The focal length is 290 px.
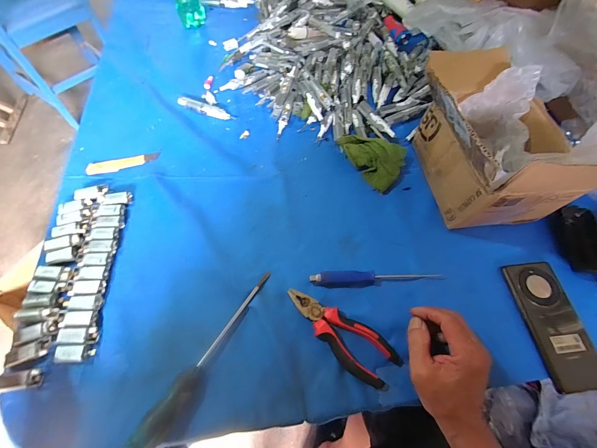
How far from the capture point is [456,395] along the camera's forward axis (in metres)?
0.296

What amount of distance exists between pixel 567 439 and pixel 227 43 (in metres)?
1.256

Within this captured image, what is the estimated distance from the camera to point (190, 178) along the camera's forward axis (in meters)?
0.486

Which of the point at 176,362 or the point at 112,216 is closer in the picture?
the point at 176,362

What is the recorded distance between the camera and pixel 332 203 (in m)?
0.473

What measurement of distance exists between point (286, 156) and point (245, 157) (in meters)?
0.074

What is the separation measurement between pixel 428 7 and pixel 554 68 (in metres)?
0.263

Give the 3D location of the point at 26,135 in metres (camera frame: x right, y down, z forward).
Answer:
(-1.247, -0.405, 1.313)

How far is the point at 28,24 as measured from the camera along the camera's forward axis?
104.1 cm

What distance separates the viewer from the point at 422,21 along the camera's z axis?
0.601 metres

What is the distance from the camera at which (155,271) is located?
1.342 ft

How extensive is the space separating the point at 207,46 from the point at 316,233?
535mm

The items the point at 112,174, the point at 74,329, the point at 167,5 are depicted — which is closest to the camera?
the point at 74,329

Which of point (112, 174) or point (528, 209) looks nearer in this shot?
point (528, 209)

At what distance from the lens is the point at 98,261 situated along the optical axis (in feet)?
1.308

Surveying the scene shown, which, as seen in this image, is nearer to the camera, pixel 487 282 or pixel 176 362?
pixel 176 362

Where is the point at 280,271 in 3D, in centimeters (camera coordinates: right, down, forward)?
(-2.6, 6.9, 41.5)

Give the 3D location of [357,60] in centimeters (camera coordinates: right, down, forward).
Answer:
(13.0, -35.7, 62.4)

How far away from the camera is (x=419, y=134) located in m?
0.495

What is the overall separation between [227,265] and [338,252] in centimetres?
16.5

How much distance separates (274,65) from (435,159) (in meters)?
0.374

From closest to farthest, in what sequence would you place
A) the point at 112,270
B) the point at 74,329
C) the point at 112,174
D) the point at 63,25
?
the point at 74,329, the point at 112,270, the point at 112,174, the point at 63,25

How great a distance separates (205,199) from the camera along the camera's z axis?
1.524 feet
